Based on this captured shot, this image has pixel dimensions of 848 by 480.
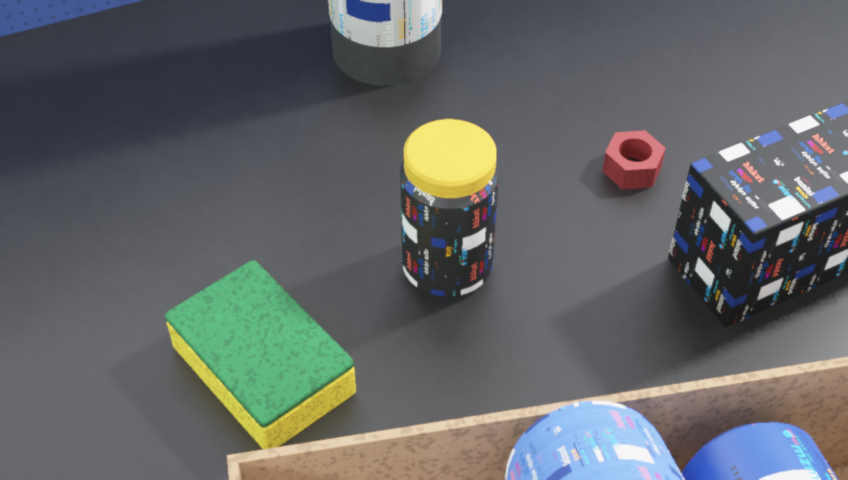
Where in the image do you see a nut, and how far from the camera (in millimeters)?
(633,149), 902 millimeters

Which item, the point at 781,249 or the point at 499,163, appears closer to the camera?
the point at 781,249

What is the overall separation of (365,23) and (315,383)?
308 millimetres

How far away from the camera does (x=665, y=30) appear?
39.49 inches

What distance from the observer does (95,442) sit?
2.463 ft

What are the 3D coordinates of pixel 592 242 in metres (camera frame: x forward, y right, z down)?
(0.855, 0.119, 0.002)

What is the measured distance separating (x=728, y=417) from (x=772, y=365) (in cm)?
14.0

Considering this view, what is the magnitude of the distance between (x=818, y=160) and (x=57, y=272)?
1.682 ft

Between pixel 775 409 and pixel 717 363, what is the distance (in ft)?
0.408

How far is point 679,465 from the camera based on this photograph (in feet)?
2.277

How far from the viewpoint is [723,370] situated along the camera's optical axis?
2.575ft

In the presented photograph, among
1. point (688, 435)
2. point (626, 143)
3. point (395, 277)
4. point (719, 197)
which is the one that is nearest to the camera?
point (688, 435)

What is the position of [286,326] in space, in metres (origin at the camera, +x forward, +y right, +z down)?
(0.764, -0.086, 0.054)

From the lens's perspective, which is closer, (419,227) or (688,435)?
(688,435)

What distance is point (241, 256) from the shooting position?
84.7cm

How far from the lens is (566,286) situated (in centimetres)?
82.9

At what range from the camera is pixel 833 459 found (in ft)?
2.376

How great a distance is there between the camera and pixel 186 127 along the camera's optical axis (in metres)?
0.930
